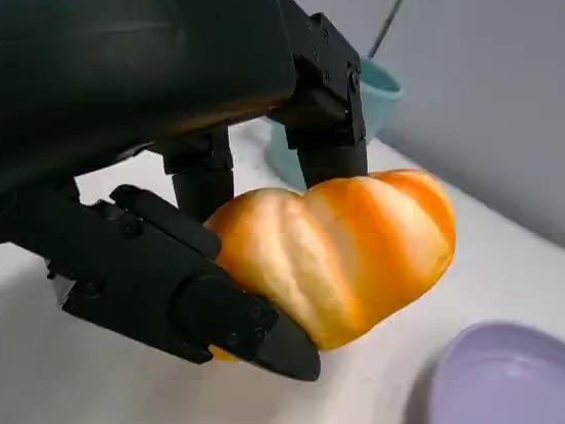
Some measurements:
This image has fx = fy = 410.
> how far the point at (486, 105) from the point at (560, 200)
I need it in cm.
Estimated: 13.7 cm.
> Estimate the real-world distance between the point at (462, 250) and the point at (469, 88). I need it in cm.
Roughly 18.7 cm.
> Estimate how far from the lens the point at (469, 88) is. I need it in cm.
I'd estimate 42.6 cm.
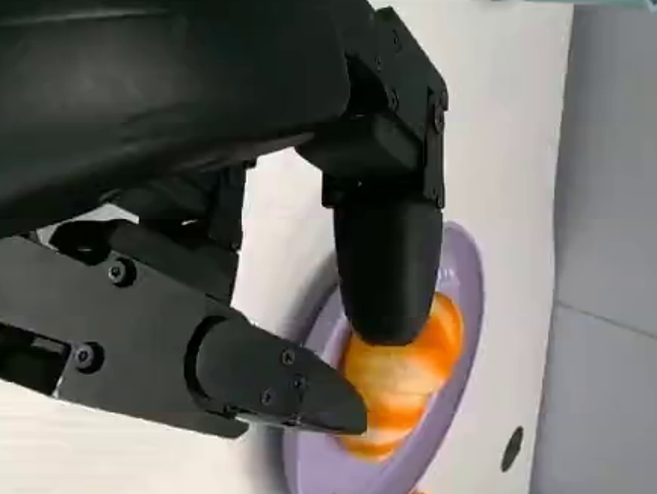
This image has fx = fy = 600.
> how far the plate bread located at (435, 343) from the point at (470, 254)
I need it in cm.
Estimated: 8.7 cm.
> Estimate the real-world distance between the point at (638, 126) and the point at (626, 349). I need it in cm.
Roughly 24.5 cm.
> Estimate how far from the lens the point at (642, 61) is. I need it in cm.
I'd estimate 50.3 cm.
